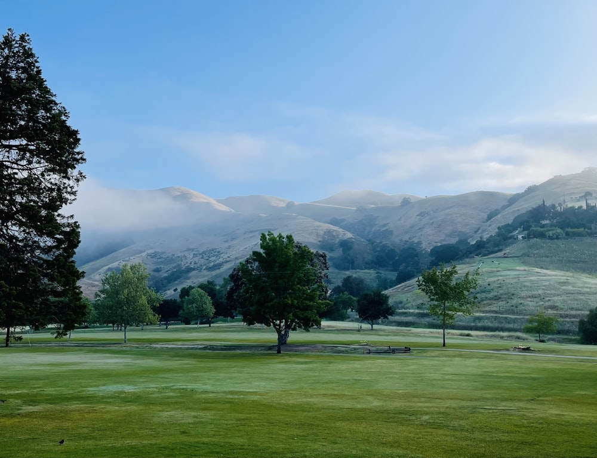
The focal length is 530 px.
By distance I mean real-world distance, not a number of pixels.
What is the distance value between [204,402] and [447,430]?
1072 centimetres

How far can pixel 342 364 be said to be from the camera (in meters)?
45.3

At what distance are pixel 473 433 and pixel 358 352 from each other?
44744 mm

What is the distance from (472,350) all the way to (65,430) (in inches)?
2153

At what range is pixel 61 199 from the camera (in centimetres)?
2403

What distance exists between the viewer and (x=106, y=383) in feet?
101

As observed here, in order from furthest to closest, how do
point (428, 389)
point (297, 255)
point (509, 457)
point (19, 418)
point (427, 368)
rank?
1. point (297, 255)
2. point (427, 368)
3. point (428, 389)
4. point (19, 418)
5. point (509, 457)

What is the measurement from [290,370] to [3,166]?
82.2ft

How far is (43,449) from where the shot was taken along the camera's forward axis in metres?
15.0

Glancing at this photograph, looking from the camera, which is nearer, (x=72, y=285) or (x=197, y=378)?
(x=72, y=285)

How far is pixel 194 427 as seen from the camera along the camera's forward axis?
17703 millimetres

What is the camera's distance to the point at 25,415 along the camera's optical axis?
68.1 feet

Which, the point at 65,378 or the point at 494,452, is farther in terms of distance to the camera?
the point at 65,378

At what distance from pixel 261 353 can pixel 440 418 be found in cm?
4520

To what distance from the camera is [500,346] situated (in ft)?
231

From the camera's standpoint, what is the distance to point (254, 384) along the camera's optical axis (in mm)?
30391

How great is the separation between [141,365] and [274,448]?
3329 centimetres

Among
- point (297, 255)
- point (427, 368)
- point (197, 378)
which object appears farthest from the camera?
point (297, 255)

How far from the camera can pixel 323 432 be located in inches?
677

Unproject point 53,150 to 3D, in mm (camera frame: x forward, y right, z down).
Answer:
(23656, -10914, -3483)

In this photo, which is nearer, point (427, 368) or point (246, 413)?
point (246, 413)

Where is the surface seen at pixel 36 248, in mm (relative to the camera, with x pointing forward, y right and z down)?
(23078, -11374, 856)

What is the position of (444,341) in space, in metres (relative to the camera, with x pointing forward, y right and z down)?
(71.88, 19.75, 15.27)
